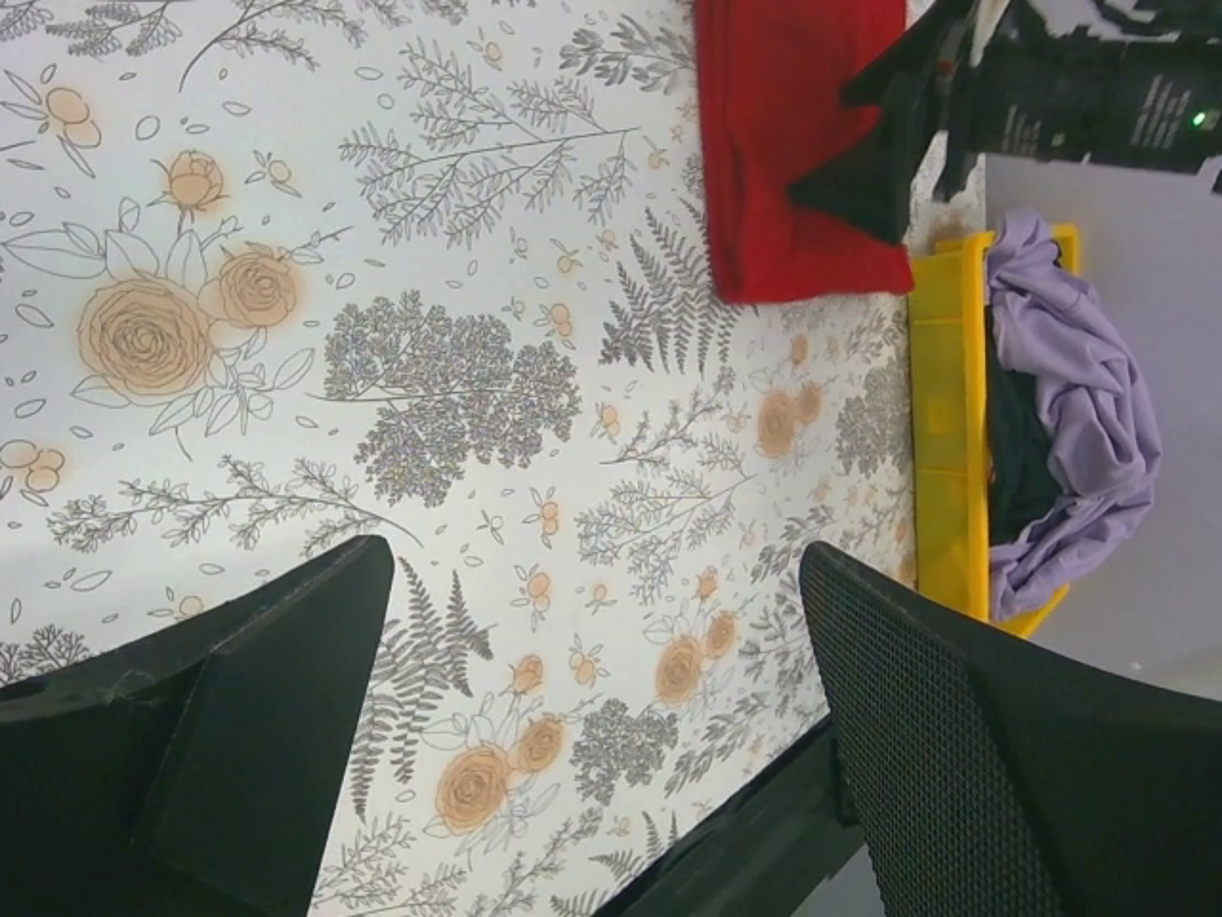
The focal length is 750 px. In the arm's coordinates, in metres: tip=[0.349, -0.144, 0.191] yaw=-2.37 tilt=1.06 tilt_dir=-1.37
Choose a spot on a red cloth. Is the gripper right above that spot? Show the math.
Red cloth: at (774, 58)
Going straight down, the gripper lands at: (261, 495)
Gap right in the picture ≈ 0.296 m
Gap up in the picture ≈ 0.250 m
Picture right, in the arm's axes = (cos(yaw), sin(yaw)) = (cos(-2.37), sin(-2.37)) = (-0.717, -0.697)
Picture up, in the arm's axes = (-sin(yaw), cos(yaw)) = (0.697, -0.717)
Move = gap right * picture right + gap up * picture up = 0.296 * (-0.717, -0.697) + 0.250 * (0.697, -0.717) = (-0.038, -0.386) m
New position = tip + move = (0.349, -0.144) + (-0.038, -0.386) = (0.311, -0.530) m
Length of the move = sqrt((-0.038)^2 + (-0.386)^2) = 0.388 m
Lined up (within 0.02 m)? 0.388 >= 0.02, so no
